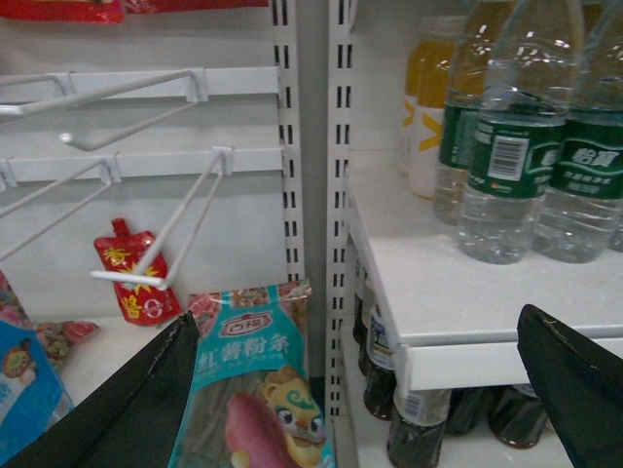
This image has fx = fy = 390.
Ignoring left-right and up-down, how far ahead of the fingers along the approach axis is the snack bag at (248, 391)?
about 23.0cm

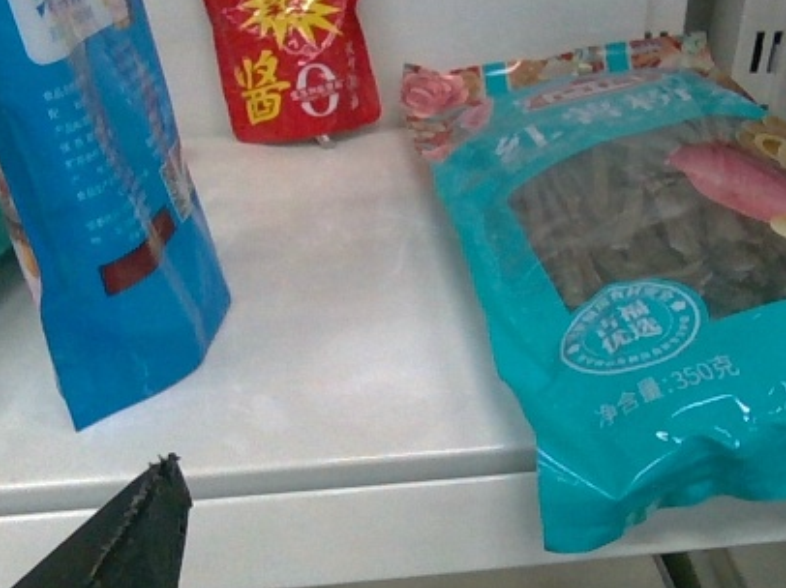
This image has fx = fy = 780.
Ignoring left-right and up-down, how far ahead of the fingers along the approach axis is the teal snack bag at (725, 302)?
about 12.5cm

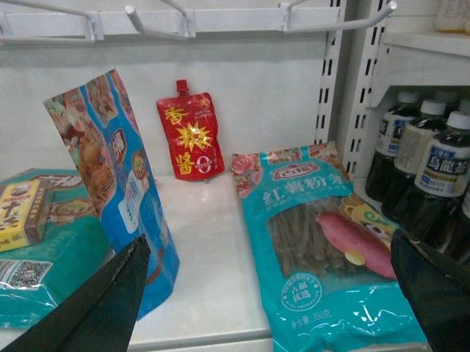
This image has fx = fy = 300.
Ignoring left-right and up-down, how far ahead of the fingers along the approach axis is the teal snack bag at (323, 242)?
about 18.2cm

